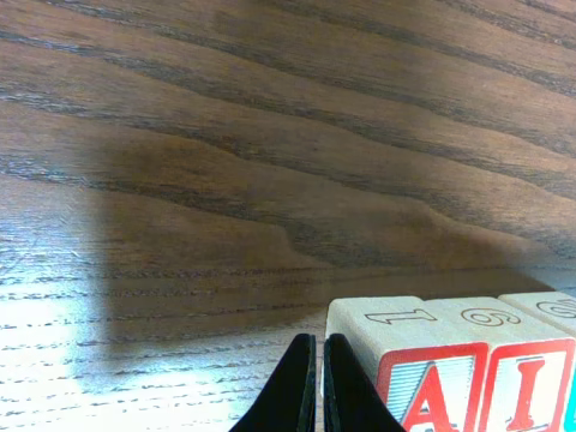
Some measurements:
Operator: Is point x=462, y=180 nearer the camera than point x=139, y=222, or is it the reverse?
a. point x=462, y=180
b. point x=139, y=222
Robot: b.
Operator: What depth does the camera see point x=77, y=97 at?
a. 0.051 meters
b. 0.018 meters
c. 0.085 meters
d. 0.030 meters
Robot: c.
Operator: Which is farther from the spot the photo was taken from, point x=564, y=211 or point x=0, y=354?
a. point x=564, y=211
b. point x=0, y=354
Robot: a.
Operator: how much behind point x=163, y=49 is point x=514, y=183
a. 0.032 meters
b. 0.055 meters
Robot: a.
